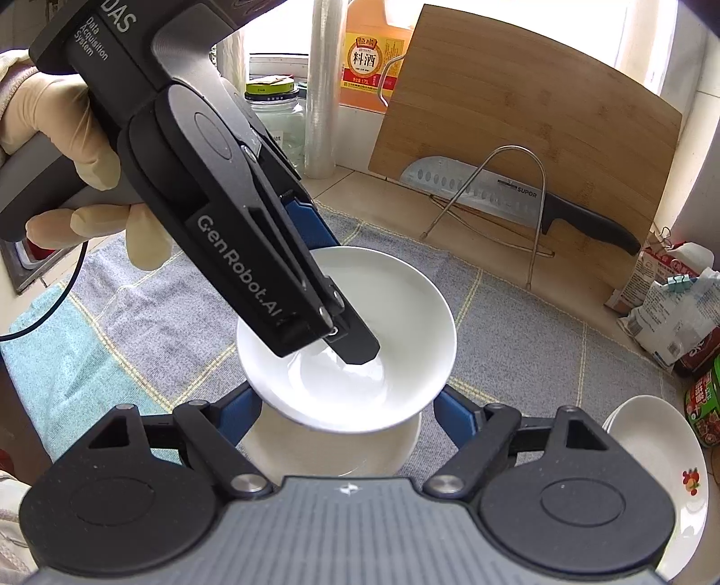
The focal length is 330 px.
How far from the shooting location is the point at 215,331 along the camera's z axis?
0.930 ft

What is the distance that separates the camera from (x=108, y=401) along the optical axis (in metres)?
0.221

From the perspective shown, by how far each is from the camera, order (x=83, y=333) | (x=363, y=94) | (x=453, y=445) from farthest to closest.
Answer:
1. (x=363, y=94)
2. (x=83, y=333)
3. (x=453, y=445)

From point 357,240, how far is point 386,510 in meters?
0.354

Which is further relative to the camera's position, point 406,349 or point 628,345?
point 628,345

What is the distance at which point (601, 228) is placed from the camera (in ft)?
0.908

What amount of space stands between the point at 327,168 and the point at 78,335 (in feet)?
1.336

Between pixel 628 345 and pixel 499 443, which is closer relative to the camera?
pixel 499 443

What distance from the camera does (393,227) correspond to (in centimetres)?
41.2

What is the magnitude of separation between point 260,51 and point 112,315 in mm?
659

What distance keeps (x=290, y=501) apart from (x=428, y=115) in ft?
1.323

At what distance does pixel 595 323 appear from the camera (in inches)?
12.97

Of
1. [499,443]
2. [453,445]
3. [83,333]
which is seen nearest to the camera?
[499,443]

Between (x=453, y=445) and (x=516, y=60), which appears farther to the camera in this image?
(x=516, y=60)

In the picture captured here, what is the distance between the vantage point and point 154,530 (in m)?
0.037

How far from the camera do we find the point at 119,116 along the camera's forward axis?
0.198 feet

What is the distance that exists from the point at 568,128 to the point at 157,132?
393 millimetres

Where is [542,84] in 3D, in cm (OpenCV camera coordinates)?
(22.0, -25.2, 26.6)

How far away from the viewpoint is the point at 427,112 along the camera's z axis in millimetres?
339

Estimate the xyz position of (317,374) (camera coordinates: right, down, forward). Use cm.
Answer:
(-1.5, 3.2, 15.9)

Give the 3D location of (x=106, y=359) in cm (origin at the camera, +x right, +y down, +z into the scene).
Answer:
(-22.0, 4.7, 24.6)

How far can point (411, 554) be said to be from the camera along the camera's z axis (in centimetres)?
3.8

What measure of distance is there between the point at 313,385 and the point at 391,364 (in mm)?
39
